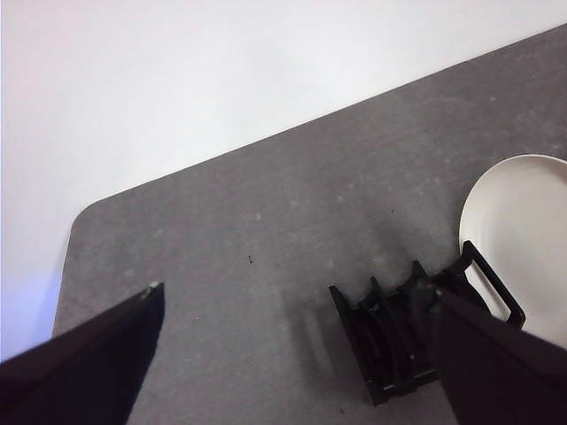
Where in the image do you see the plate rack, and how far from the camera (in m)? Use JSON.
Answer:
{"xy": [390, 345], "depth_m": 0.473}

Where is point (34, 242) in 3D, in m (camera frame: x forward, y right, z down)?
(0.872, -0.550, 0.063)

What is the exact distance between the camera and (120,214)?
805mm

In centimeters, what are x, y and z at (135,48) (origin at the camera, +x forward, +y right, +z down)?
(63.6, -24.4, -25.9)

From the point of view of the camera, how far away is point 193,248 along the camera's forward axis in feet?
2.279

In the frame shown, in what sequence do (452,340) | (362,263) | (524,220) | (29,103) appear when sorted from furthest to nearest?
(29,103), (362,263), (524,220), (452,340)

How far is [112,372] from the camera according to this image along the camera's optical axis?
0.099 meters

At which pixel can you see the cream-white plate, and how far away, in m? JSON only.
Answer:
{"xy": [519, 231], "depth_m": 0.461}

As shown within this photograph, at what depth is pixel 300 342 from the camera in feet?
1.760

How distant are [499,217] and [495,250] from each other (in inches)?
1.58

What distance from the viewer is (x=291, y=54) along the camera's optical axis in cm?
70.6

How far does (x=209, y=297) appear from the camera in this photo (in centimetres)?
62.2

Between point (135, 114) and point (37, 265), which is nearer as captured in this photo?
point (135, 114)

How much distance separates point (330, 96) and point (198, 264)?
407 mm

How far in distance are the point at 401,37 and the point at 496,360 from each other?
0.748 m

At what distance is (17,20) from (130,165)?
29.6 cm

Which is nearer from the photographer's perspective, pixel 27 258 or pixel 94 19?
pixel 94 19

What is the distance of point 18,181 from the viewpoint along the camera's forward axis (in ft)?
2.495

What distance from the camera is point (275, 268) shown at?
0.622 meters

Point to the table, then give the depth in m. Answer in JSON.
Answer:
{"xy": [266, 221], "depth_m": 0.689}
